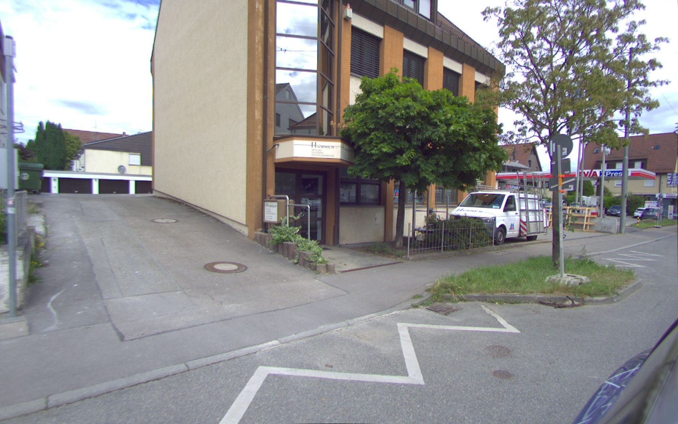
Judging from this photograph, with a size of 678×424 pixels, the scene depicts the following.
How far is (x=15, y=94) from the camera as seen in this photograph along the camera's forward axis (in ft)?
12.4

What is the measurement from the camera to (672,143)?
5675 centimetres

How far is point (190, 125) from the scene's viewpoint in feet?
41.7

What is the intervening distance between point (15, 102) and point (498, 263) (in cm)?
913

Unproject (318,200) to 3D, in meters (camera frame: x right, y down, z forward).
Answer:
(-0.50, -0.22, 10.94)

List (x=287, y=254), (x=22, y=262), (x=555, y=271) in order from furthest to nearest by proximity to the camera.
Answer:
(x=287, y=254), (x=555, y=271), (x=22, y=262)

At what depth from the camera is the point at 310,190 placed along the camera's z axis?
38.5 feet

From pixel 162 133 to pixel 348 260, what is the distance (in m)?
11.8

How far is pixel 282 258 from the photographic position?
7630mm

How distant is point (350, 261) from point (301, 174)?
10.3 feet

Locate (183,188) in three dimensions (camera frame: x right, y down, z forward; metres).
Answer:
(-5.82, -0.72, 13.48)

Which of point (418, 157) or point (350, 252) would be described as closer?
point (418, 157)

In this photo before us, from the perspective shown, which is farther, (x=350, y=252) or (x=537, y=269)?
(x=350, y=252)

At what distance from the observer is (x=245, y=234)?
929cm

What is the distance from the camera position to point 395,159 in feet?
26.7

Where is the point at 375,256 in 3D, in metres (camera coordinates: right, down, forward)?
(1.04, 1.17, 8.78)

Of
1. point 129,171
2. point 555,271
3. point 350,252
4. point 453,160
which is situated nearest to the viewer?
point 555,271

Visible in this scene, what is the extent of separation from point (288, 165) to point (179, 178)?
645 centimetres

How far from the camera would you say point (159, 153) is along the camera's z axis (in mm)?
16202

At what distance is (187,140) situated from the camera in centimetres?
1302

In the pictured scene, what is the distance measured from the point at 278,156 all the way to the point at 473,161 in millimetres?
4799

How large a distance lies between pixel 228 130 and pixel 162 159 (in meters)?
7.31

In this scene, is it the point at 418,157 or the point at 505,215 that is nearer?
the point at 418,157
